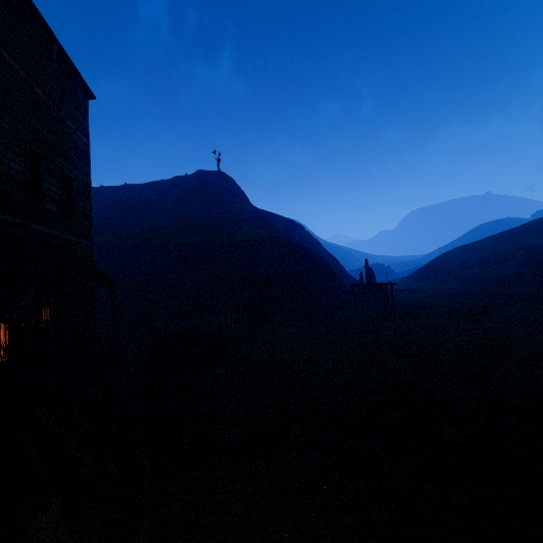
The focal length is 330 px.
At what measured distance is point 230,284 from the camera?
23.2m

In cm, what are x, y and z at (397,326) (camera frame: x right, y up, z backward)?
(670, -288, -1779)

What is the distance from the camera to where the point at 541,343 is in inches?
465

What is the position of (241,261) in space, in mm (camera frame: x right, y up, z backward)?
(-2553, 842, -27278)

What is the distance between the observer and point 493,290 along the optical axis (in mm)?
29908

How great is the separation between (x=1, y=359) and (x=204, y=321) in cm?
1429

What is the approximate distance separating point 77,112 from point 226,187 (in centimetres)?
3797

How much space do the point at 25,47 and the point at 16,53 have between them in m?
0.56

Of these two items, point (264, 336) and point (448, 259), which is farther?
point (448, 259)

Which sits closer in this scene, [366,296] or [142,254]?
[366,296]

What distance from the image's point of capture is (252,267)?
26.7m

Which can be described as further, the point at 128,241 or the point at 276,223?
the point at 276,223

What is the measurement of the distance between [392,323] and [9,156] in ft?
59.7

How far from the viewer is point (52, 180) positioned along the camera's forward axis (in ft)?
31.2

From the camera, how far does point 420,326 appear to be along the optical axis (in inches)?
673

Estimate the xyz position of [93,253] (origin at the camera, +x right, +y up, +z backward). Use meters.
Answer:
(-6.85, 0.70, -12.41)

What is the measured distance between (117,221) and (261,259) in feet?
73.7

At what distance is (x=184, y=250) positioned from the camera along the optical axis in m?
29.2

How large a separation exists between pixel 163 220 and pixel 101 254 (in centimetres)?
929

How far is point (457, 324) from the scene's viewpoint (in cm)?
1684

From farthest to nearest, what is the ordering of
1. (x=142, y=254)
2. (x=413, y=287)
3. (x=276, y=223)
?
(x=413, y=287) > (x=276, y=223) > (x=142, y=254)

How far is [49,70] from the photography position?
9.58 metres

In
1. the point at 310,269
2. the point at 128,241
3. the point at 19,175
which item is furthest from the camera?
the point at 128,241
